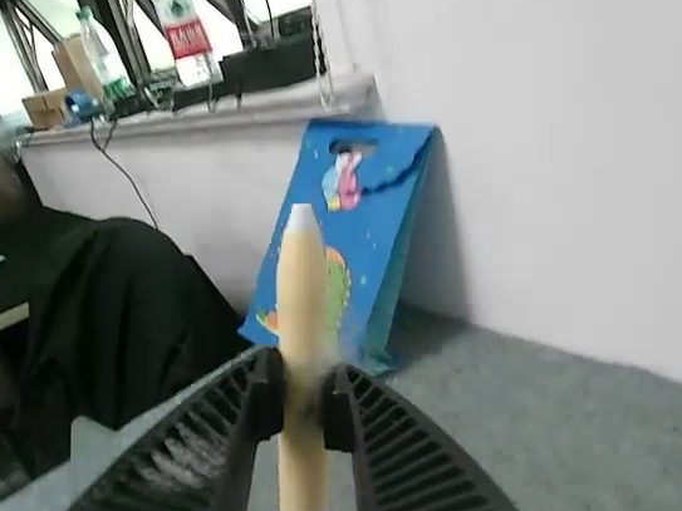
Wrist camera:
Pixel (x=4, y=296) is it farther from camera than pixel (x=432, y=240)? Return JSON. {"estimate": true}
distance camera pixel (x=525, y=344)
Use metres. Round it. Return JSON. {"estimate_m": 0.52}
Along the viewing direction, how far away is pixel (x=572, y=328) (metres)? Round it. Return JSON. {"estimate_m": 0.49}
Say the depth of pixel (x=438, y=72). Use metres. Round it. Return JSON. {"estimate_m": 0.47}
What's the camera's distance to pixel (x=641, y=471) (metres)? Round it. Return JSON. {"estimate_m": 0.37}
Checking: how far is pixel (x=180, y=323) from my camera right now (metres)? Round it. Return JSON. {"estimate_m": 0.68}
